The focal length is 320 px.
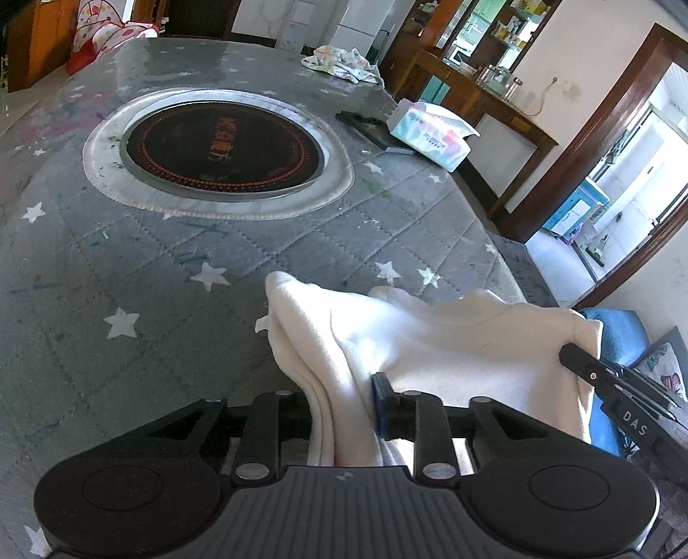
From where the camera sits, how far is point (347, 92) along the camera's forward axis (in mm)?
559

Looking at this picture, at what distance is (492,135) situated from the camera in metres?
2.04

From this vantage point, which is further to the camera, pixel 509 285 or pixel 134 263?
pixel 509 285

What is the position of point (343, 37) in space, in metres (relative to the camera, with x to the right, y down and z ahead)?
(-0.037, -3.057, 2.756)

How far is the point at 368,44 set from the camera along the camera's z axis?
2.88 metres

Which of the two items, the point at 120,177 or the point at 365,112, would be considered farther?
the point at 365,112

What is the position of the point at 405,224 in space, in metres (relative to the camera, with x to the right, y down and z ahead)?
(0.063, -0.082, 0.330)

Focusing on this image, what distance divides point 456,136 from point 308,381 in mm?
464

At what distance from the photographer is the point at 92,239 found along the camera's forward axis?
17.7 centimetres

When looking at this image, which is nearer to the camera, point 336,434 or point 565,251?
point 336,434

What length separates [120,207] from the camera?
203 mm

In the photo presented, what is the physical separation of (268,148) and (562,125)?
2121mm

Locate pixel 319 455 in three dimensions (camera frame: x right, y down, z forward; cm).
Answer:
(-1.0, 5.5, 10.5)

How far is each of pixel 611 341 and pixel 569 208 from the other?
209.6cm

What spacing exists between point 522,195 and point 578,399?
2.13m

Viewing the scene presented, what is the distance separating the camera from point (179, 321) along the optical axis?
0.577ft

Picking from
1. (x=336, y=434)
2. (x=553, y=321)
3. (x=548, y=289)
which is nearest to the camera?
(x=336, y=434)

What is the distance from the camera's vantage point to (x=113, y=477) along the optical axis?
4.6 centimetres

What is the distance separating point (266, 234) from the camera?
246 millimetres

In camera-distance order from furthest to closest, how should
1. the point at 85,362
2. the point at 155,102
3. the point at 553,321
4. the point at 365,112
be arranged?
1. the point at 365,112
2. the point at 155,102
3. the point at 553,321
4. the point at 85,362

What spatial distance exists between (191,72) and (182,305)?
48.6 centimetres

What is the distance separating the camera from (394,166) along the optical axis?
16.13 inches

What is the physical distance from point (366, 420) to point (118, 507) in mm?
93
